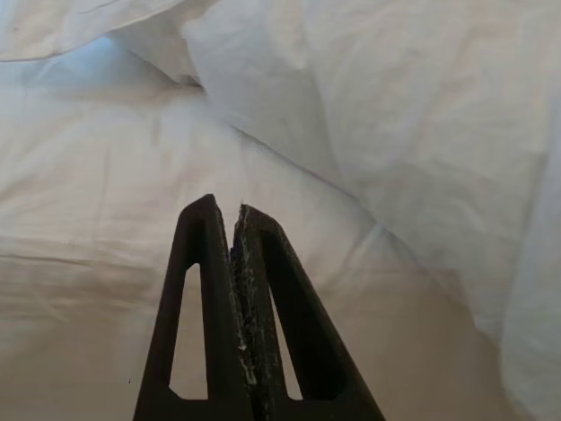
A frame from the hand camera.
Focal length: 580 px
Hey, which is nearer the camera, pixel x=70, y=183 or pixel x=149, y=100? pixel x=70, y=183
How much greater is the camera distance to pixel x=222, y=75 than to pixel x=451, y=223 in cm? around 6.5 cm
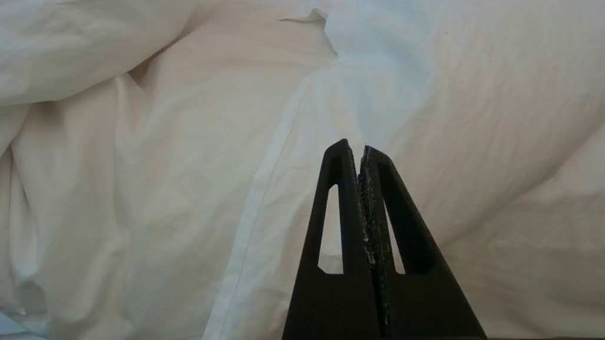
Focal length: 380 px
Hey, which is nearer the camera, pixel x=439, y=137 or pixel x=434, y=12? pixel x=439, y=137
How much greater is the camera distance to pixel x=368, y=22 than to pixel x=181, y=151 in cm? around 6.2 cm
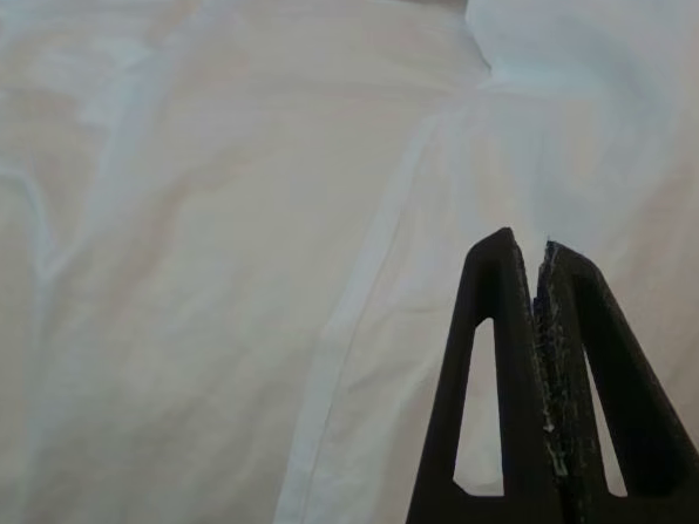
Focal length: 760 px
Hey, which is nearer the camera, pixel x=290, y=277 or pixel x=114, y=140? pixel x=290, y=277
